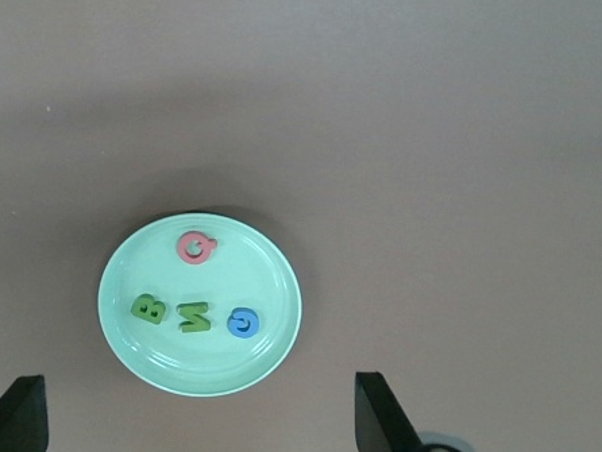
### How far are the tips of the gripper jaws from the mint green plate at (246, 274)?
It's 358 mm.

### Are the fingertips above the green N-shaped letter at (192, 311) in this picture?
No.

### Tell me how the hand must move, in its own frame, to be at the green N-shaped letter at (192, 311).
It's 29 mm left, 101 mm down and 354 mm forward in the gripper's frame.

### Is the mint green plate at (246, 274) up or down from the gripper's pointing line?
In the tool frame, the vertical direction toward the mint green plate at (246, 274) is down.

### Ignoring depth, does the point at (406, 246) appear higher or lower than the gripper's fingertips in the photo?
In the photo, the point at (406, 246) appears higher than the gripper's fingertips.

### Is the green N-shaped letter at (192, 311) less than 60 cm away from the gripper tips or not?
yes

